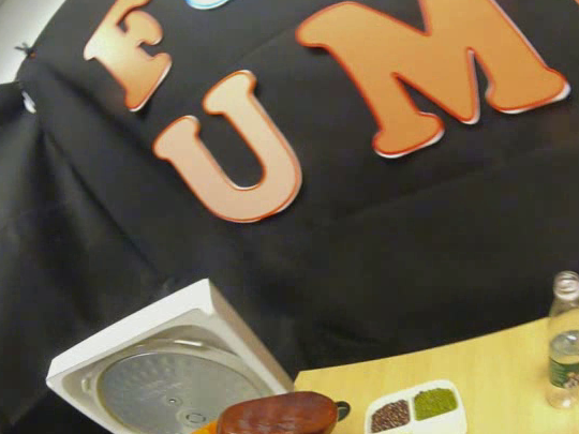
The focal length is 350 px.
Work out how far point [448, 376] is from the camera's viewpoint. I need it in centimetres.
Estimated at 48.1 centimetres.
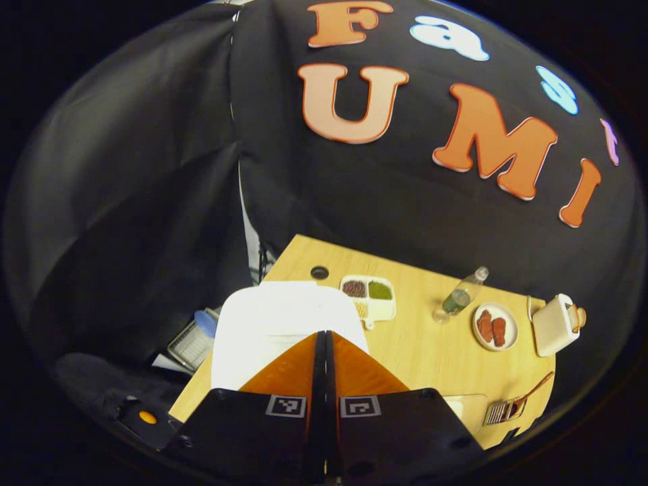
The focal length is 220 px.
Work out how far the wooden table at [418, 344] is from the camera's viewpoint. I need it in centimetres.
Estimated at 44.5 centimetres.
